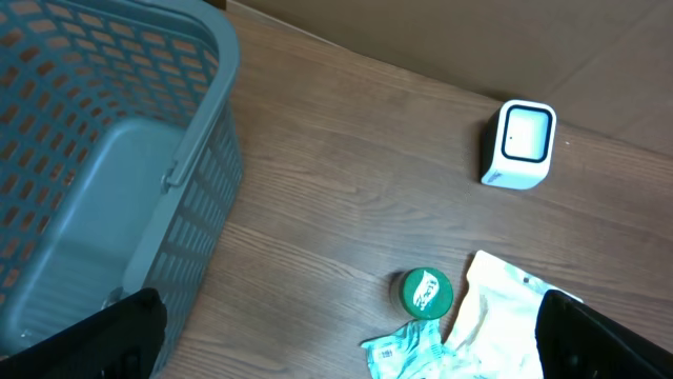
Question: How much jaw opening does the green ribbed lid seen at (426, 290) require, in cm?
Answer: ~6.8 centimetres

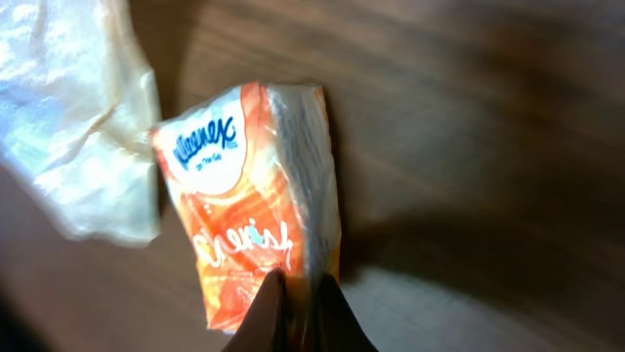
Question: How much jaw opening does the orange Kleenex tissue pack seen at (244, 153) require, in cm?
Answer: ~5.1 centimetres

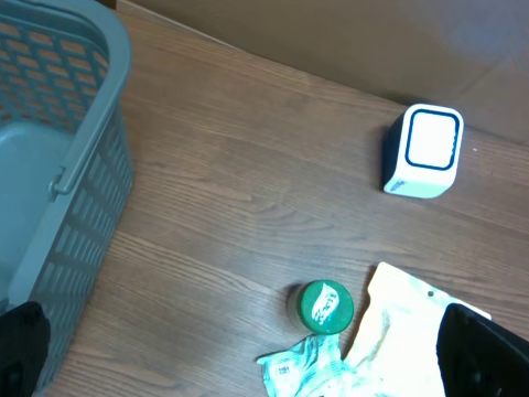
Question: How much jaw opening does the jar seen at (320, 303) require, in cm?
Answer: ~6.2 centimetres

